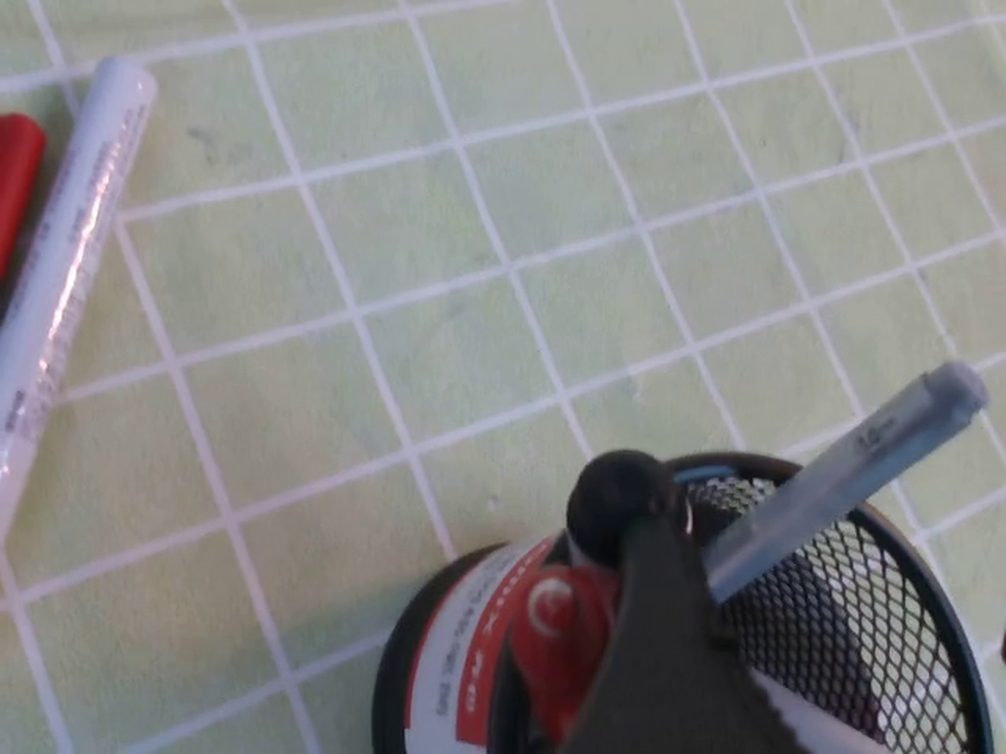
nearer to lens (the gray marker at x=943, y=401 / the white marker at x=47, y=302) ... the gray marker
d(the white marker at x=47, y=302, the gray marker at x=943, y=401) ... 18.0 cm
